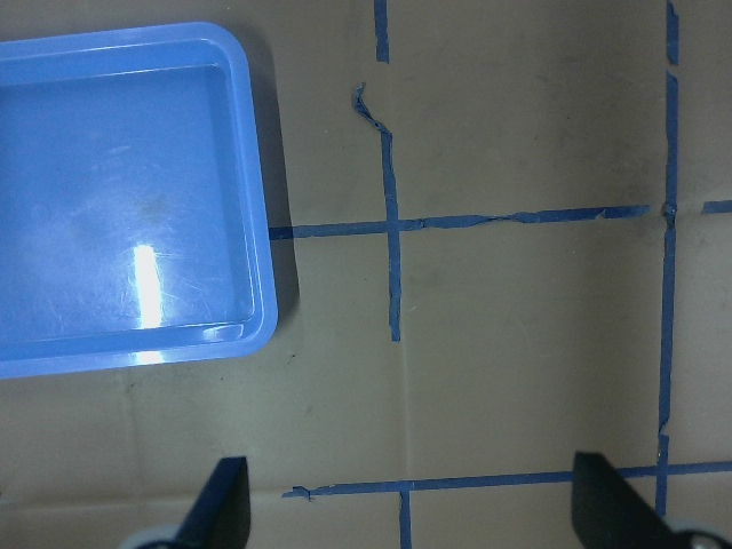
if the hand moves 20 inches straight ahead, does it still fall short of the strip at (382, 29)
True or false?
Answer: False
For a straight-on approach to the strip at (382, 29), what lateral and vertical repositioning does the gripper need first? Tell me briefly.
Answer: The move is 0.1 inches to the left and 9.1 inches up.
